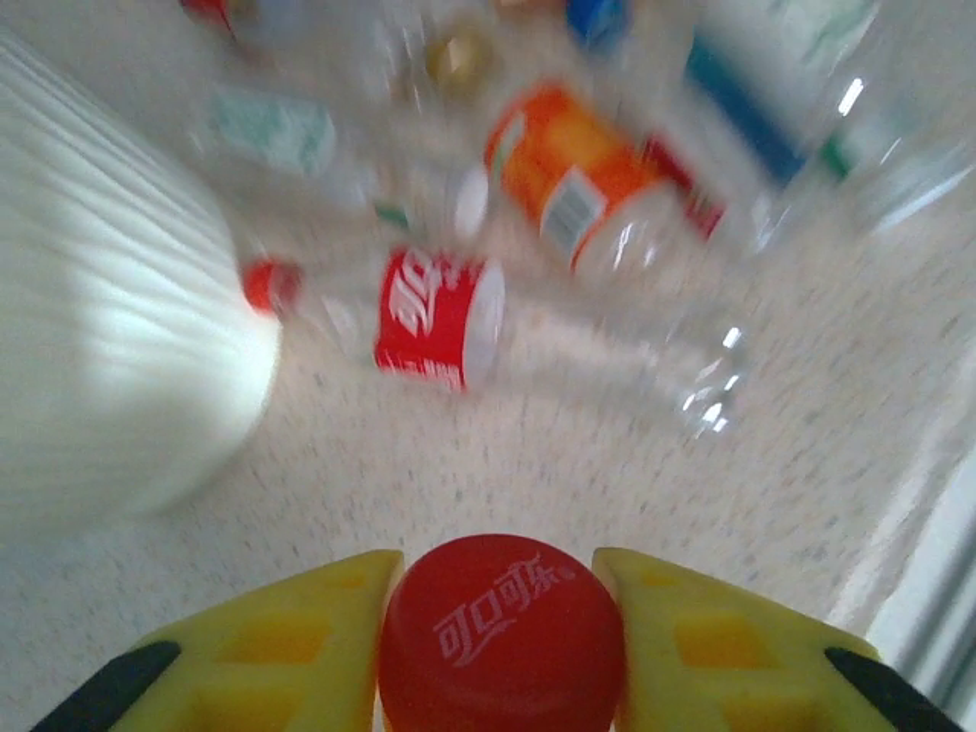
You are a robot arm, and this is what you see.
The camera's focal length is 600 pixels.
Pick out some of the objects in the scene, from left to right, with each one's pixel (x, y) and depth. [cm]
1. clear plastic bottle: [134, 360], 23.1 cm
2. clear plastic bottle: [290, 150], 29.2 cm
3. clear plastic bottle: [449, 321], 26.1 cm
4. clear plastic bottle: [604, 214], 25.0 cm
5. clear plastic bottle: [804, 83], 25.3 cm

